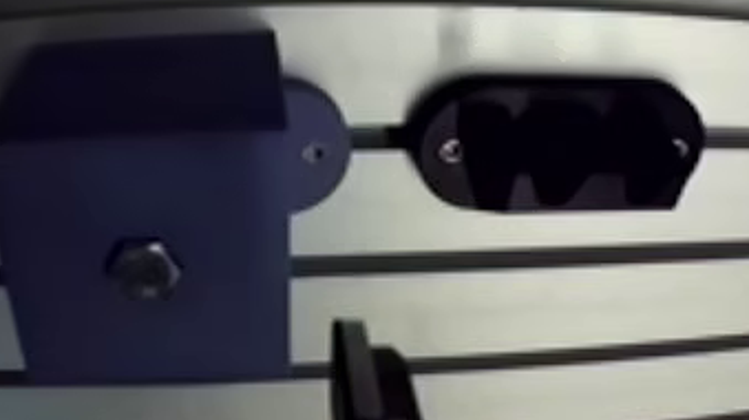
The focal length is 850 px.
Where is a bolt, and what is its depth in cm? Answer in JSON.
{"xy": [146, 270], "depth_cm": 21.1}
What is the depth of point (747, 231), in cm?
29.8
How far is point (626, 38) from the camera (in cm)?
25.4
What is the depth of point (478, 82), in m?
0.26
